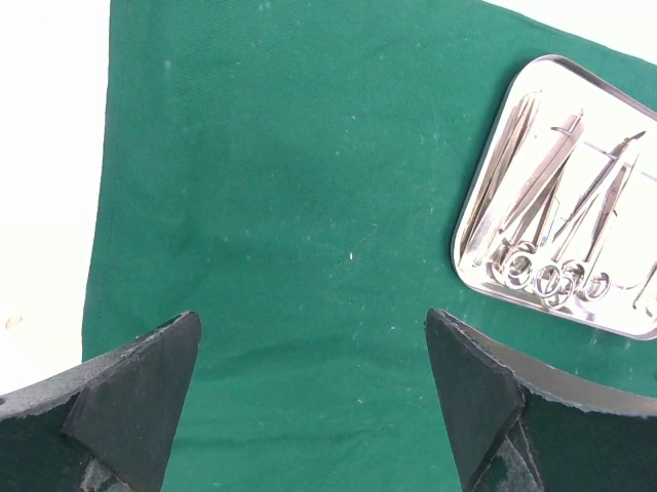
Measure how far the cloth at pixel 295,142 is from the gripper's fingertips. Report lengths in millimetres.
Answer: Estimated at 120 millimetres.
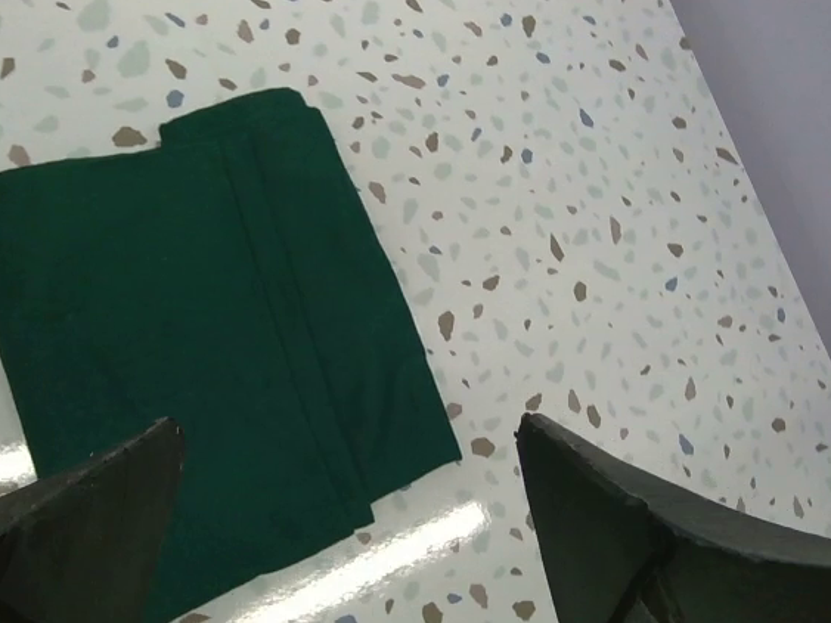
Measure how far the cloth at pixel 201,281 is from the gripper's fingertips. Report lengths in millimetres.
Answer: Estimated at 290 millimetres.
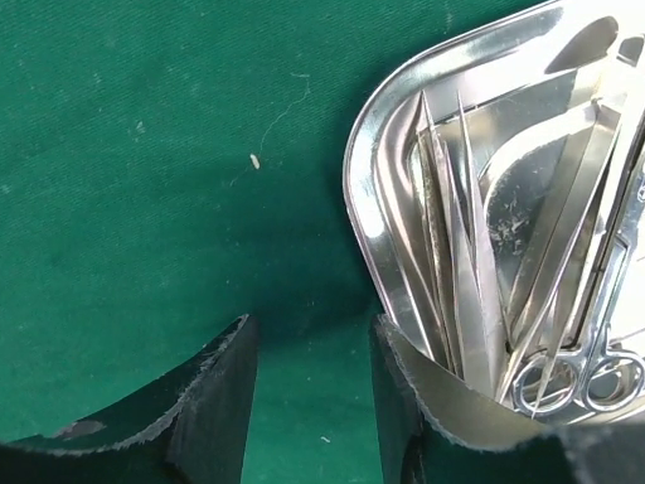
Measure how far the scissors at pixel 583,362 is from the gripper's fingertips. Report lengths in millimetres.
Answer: Estimated at 104 millimetres.
